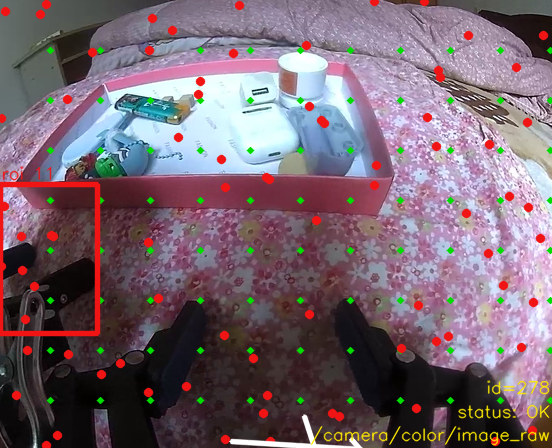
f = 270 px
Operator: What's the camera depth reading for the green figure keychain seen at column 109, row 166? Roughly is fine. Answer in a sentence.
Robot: From where the picture was taken, the green figure keychain seen at column 109, row 166 is about 16 centimetres away.
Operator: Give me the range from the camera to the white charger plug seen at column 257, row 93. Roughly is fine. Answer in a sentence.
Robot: The image puts the white charger plug seen at column 257, row 93 at a depth of 18 centimetres.
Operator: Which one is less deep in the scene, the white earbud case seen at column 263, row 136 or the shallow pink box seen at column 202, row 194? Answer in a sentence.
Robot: Of the white earbud case seen at column 263, row 136 and the shallow pink box seen at column 202, row 194, the one in front from the camera's view is the shallow pink box.
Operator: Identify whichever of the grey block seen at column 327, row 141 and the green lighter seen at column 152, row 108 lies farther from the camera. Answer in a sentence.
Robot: Between the grey block seen at column 327, row 141 and the green lighter seen at column 152, row 108, the more distant from the lens is the green lighter.
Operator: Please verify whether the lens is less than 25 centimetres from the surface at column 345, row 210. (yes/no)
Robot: Yes
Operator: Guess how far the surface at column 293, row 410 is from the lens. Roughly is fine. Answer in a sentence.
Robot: The depth of the surface at column 293, row 410 is 9 centimetres.
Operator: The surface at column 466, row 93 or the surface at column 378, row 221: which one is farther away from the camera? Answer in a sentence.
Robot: Of the surface at column 466, row 93 and the surface at column 378, row 221, the camera is farther from the surface at column 466, row 93.
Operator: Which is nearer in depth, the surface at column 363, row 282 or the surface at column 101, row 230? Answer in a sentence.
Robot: Comparing the surface at column 363, row 282 with the surface at column 101, row 230, the nearer to the camera is the surface at column 363, row 282.
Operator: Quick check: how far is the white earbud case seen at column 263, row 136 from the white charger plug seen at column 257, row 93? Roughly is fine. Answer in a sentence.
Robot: The estimated distance from the white charger plug seen at column 257, row 93 to the white earbud case seen at column 263, row 136 is 5 centimetres.
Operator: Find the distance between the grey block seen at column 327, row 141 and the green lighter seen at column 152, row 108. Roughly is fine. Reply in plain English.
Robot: Straight-line distance, the grey block seen at column 327, row 141 to the green lighter seen at column 152, row 108: 16 centimetres.
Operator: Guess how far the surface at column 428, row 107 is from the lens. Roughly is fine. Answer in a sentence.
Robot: As far as I can tell, the surface at column 428, row 107 is 22 centimetres from the camera.
